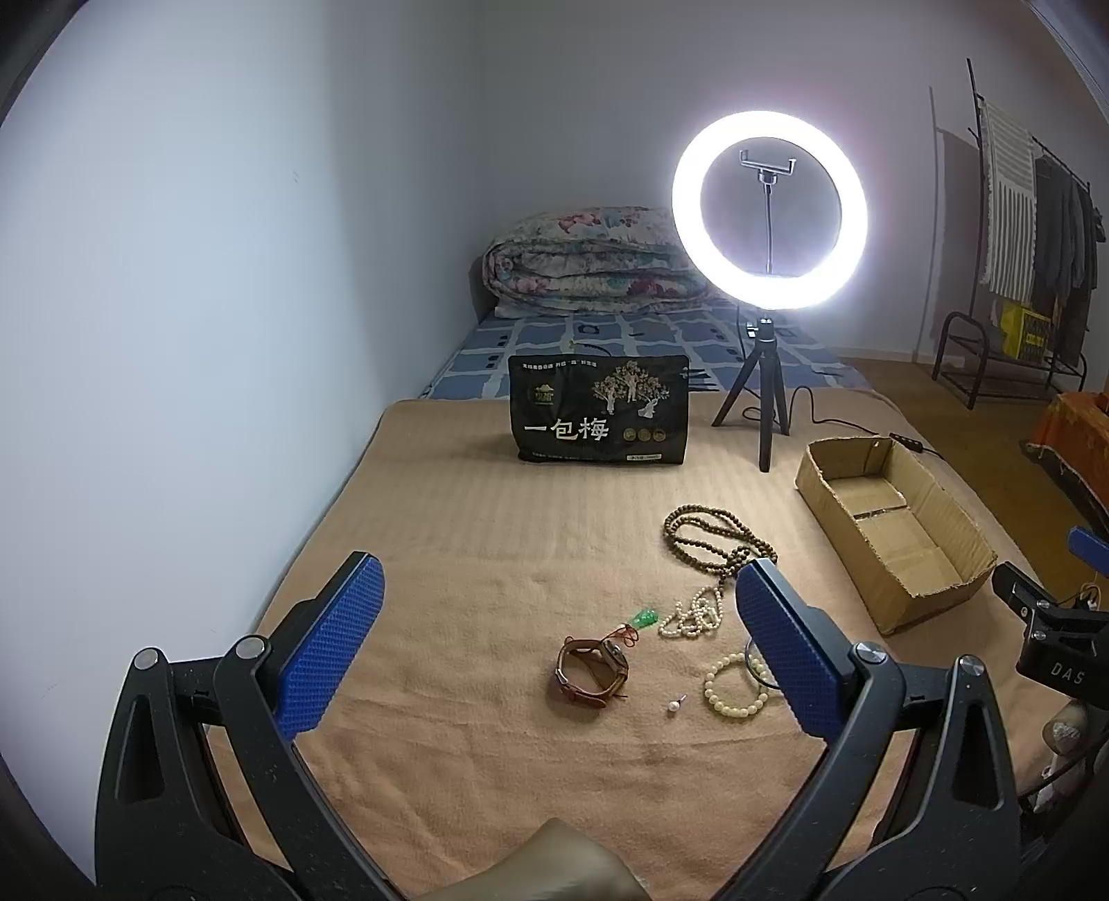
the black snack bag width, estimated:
14.0 centimeters
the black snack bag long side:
23.4 centimeters
